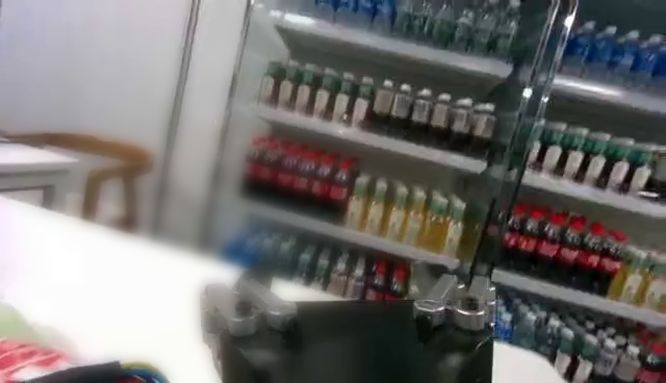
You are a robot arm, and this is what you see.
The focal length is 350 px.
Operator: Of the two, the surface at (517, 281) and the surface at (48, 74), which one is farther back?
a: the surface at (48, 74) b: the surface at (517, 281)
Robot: a
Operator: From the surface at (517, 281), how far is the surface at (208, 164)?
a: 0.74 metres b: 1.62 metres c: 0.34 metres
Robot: b
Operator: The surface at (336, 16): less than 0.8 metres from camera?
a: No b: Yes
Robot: a
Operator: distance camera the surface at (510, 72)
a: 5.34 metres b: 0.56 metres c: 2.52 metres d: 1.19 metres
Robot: d
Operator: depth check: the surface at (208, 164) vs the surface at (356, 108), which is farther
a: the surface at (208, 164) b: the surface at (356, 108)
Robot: a
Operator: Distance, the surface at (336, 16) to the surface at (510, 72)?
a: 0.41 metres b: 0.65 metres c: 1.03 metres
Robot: b
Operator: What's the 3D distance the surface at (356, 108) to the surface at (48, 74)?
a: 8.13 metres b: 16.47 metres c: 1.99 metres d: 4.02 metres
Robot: c
